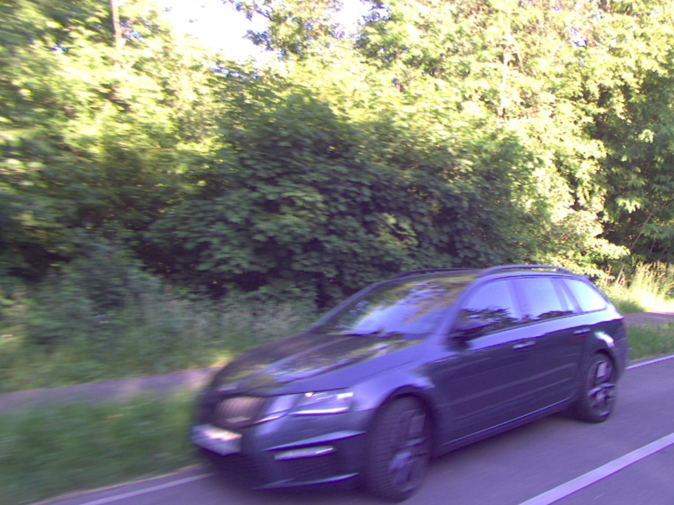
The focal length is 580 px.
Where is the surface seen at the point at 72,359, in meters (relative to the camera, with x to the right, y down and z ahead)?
(-3.48, 1.37, 7.87)

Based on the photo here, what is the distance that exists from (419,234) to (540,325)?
318 inches

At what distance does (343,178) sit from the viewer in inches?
419

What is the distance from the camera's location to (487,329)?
16.7 feet

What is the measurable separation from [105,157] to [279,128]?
442 cm

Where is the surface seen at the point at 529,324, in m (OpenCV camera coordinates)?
(1.59, 0.57, 4.66)

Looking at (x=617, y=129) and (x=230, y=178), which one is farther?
(x=617, y=129)

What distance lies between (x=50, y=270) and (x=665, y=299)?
17.5 meters

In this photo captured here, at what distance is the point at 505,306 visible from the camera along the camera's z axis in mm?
4925

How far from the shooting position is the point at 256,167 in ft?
33.6

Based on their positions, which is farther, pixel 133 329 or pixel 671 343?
pixel 671 343

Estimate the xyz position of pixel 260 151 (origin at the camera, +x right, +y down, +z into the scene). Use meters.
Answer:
(-1.48, -1.91, 11.43)

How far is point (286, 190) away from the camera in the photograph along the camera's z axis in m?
10.4

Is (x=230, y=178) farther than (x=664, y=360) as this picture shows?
Yes

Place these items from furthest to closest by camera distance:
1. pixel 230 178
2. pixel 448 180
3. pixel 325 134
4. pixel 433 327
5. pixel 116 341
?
pixel 448 180, pixel 325 134, pixel 230 178, pixel 116 341, pixel 433 327

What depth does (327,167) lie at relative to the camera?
34.5 ft

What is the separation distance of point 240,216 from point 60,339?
12.9ft

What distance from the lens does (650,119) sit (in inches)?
824

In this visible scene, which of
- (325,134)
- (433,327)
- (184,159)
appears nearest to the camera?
(433,327)

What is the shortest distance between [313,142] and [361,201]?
5.13 ft

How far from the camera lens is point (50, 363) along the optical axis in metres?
7.51

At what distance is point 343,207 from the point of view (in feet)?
37.0

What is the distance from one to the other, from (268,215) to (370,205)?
230 centimetres
